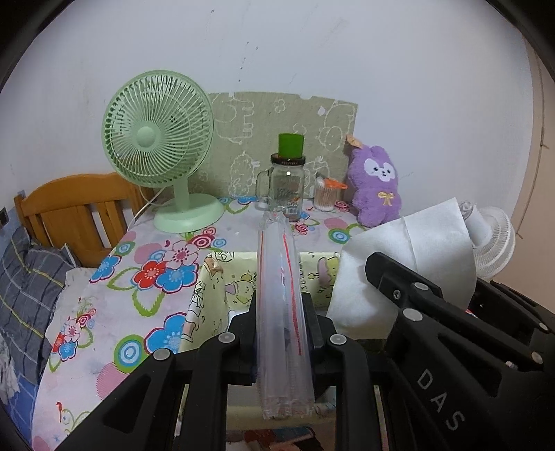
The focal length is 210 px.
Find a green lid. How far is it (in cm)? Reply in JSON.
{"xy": [290, 147], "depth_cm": 38.7}
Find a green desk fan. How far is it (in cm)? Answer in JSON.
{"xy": [159, 119], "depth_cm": 24.9}
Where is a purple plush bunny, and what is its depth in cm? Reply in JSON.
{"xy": [373, 174], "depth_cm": 45.3}
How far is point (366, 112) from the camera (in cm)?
45.4
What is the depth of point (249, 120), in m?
0.461
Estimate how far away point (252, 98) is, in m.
0.428
